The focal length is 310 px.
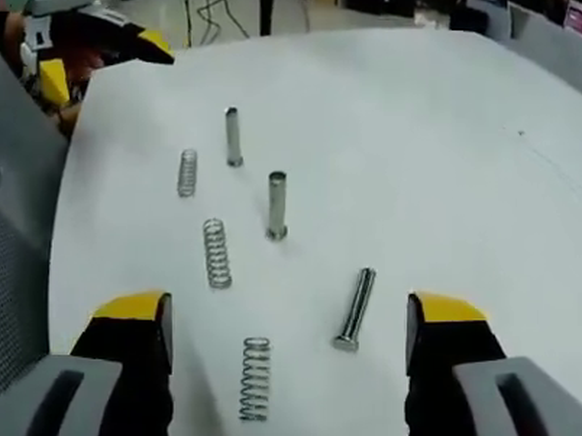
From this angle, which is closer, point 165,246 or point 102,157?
point 165,246

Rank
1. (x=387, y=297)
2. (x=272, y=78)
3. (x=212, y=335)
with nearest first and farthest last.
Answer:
1. (x=212, y=335)
2. (x=387, y=297)
3. (x=272, y=78)

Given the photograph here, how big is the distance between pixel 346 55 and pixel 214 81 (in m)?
0.262

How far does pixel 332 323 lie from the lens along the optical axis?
193 millimetres

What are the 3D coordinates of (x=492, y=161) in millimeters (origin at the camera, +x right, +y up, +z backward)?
(251, 59, -317)

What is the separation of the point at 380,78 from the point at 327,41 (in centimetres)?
20.8

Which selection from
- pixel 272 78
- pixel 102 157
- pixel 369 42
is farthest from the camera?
pixel 369 42

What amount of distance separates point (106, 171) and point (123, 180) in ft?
0.108

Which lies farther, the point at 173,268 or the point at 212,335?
the point at 173,268

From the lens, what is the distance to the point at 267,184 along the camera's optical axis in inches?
10.97

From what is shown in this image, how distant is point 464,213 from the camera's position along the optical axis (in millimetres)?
259

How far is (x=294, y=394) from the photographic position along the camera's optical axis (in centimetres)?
16.0

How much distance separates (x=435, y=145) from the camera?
333 millimetres

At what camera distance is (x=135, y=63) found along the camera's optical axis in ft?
1.665

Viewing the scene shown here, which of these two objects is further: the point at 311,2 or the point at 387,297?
the point at 311,2

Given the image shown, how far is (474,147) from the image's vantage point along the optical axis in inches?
13.22

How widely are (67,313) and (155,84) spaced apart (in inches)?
15.17

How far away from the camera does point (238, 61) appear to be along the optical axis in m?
0.487

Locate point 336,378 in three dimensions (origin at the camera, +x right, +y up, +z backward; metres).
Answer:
(0.028, -0.099, -0.167)

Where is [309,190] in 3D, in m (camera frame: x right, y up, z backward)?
(0.016, 0.025, -0.276)

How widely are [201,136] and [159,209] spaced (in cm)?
11.4

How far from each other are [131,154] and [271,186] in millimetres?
204

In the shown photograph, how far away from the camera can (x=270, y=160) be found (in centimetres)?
30.3
